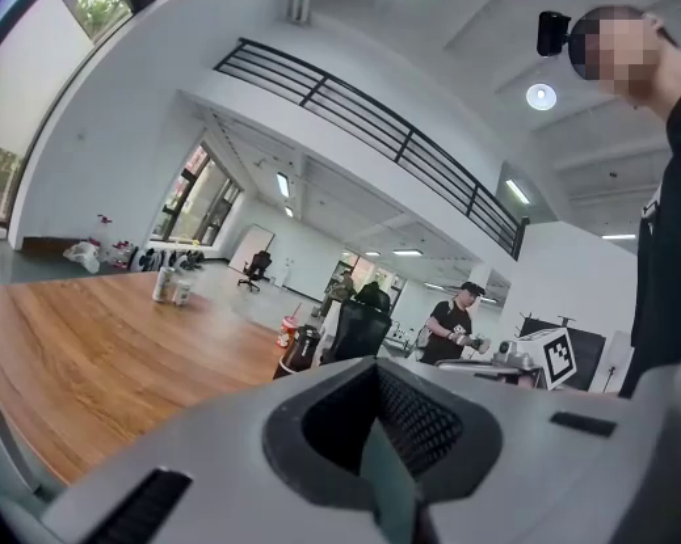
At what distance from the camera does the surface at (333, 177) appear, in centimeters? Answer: 329.4
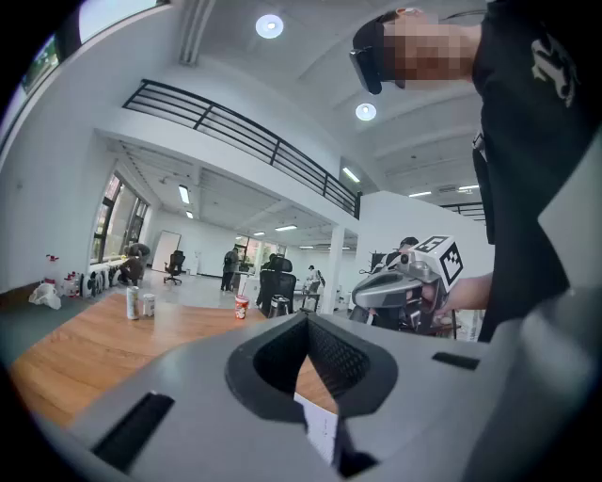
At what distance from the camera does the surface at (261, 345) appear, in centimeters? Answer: 6.1
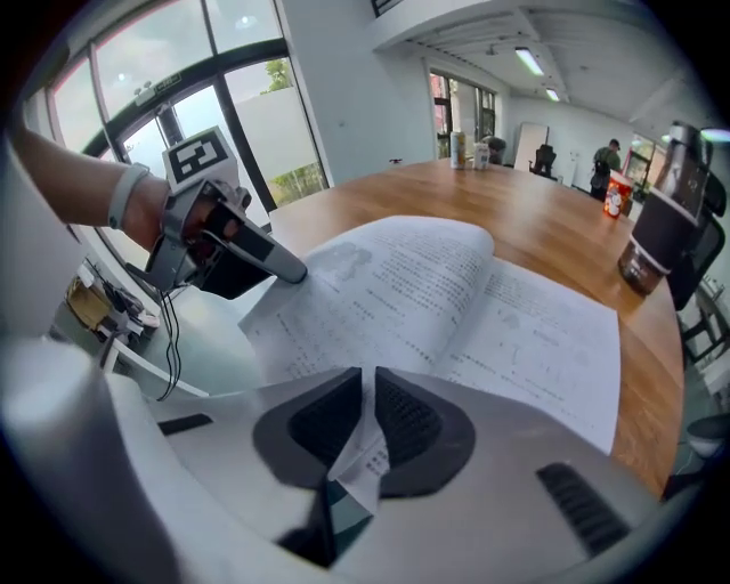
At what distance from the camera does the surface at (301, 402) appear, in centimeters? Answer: 6.4
